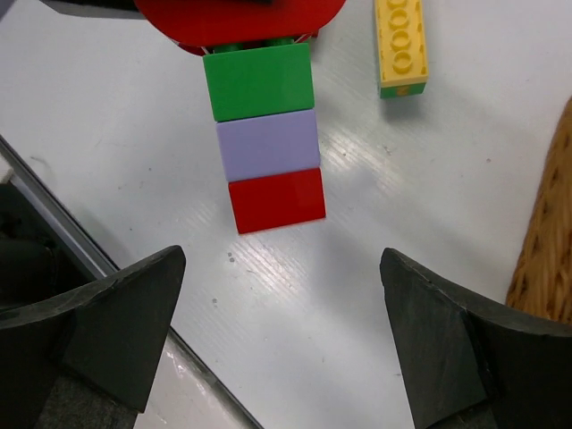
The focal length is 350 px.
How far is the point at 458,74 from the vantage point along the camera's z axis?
28.0cm

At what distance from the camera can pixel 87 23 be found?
36.9 centimetres

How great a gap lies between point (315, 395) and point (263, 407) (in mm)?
46

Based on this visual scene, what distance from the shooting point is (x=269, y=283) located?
0.298 metres

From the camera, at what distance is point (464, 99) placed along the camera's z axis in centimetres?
27.7

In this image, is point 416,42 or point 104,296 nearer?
point 104,296

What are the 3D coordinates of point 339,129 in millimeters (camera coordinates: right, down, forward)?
(39, -71, 298)

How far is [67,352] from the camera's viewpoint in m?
0.076

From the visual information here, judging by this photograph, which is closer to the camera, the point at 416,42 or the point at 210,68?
the point at 210,68

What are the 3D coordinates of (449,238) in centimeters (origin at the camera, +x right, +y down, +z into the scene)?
(12.1, 2.0, 27.0)

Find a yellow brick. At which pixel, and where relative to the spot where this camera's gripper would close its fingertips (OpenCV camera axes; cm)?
(400, 45), offset (8.0, -13.5, 9.3)

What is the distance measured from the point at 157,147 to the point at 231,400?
238 millimetres

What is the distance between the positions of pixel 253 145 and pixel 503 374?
85mm

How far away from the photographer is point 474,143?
0.894ft

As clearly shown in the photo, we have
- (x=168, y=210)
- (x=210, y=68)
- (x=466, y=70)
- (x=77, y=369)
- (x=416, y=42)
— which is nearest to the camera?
(x=77, y=369)

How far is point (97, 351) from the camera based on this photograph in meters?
0.087

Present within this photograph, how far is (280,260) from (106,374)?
21.0 cm

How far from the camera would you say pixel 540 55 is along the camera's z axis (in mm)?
268
